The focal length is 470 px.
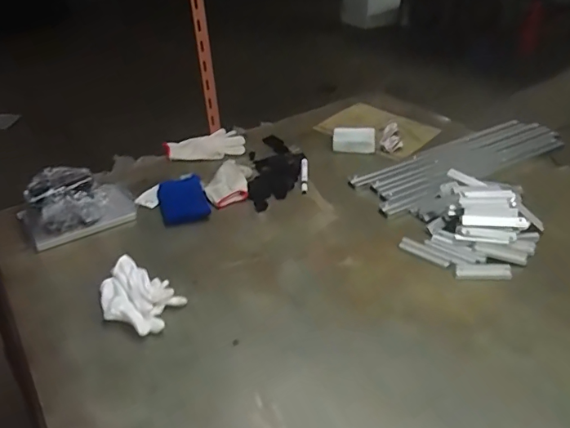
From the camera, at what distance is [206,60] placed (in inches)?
47.30

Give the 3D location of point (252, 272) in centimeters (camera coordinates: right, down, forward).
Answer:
(-6.2, 11.2, 88.9)

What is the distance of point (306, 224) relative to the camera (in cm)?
99.4

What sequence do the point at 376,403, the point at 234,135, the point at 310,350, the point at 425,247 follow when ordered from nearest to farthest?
the point at 376,403, the point at 310,350, the point at 425,247, the point at 234,135

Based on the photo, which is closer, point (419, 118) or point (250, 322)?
point (250, 322)

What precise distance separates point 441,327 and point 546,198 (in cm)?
46.8

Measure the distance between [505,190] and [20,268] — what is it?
3.156 feet

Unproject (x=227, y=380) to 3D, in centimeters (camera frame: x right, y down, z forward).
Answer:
(-8.5, 24.5, 68.7)

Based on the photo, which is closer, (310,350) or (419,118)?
(310,350)

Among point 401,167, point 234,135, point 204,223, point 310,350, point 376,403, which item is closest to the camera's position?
point 376,403

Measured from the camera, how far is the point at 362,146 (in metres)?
1.227

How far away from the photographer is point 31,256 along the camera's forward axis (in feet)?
3.039

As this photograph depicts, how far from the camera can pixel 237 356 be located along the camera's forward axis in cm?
72.4

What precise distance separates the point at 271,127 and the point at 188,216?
1.294 feet

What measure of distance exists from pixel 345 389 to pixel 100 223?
620 mm

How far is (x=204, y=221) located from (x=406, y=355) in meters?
0.521

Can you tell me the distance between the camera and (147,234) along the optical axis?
3.346ft

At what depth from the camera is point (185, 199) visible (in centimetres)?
108.5

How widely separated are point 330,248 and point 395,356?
0.870 feet

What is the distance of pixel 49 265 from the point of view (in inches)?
35.77

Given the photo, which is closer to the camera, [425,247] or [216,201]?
[425,247]

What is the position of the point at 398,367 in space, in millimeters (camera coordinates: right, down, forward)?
(171, 233, 705)

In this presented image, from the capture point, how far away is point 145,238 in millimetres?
1009
